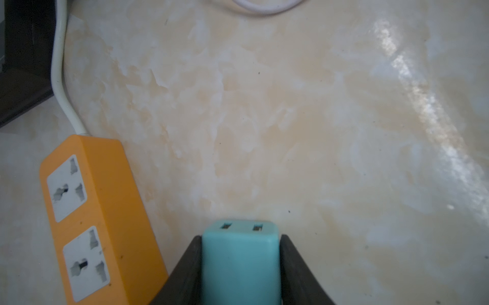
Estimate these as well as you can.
If I tell someone standing where the camera is to look left of the yellow block at 123,250 to find the teal charger, is that correct advice?
=> no
Suppose the lens faces north horizontally: is the yellow block at 123,250 more to the west or east of the image centre?
=> west
